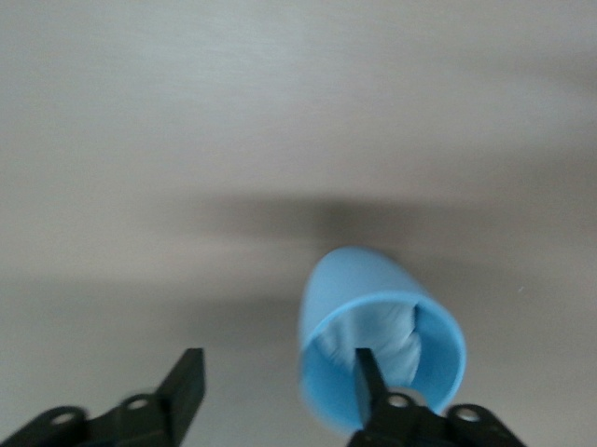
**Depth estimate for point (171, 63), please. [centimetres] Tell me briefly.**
The range from the camera to point (171, 63) is 22.4 centimetres.

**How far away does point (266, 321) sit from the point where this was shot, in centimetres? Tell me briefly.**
The distance from the camera to point (266, 321) is 27.8 centimetres.

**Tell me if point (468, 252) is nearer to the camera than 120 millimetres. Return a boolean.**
false

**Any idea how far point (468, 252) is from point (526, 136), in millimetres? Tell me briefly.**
Going straight from point (468, 252) to point (526, 136) covers 89 millimetres.

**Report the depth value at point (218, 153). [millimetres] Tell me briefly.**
From where the picture was taken, point (218, 153) is about 241 millimetres away.

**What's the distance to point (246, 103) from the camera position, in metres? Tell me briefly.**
Measured from the camera, point (246, 103) is 0.232 metres away.

